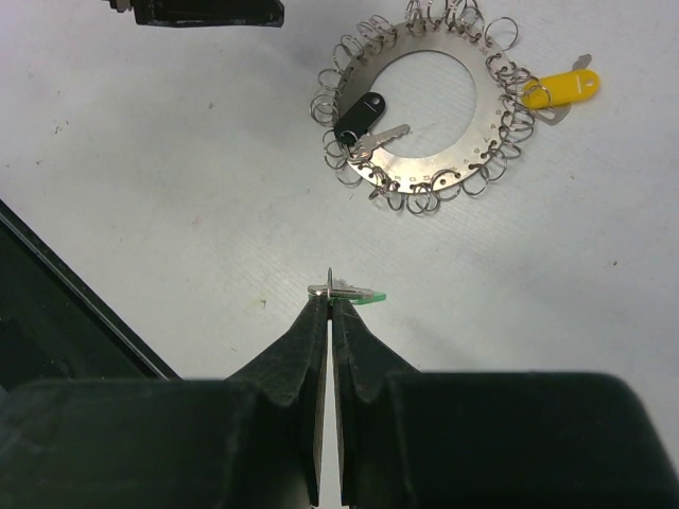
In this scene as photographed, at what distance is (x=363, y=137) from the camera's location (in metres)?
0.33

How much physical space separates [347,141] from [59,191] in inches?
12.96

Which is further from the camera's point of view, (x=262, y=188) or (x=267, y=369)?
(x=262, y=188)

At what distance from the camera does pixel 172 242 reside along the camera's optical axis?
39.3 centimetres

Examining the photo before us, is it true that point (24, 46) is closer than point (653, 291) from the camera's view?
No

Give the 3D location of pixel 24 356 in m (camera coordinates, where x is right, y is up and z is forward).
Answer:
(-0.338, -0.112, 0.447)

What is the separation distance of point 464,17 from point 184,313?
34.3 centimetres

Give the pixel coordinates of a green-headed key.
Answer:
[359, 297]

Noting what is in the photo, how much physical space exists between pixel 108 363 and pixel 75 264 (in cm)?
11.1

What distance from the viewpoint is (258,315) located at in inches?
14.11

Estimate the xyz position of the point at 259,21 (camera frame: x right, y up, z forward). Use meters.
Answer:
(-0.048, 0.143, 0.256)

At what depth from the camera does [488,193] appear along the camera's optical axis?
30.4cm

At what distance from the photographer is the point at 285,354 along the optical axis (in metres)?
0.09

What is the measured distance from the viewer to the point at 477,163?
0.30 metres

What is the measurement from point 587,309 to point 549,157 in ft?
0.35

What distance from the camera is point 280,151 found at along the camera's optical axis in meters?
0.36

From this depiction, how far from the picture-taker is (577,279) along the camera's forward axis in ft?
0.92

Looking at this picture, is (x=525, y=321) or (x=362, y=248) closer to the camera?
(x=525, y=321)
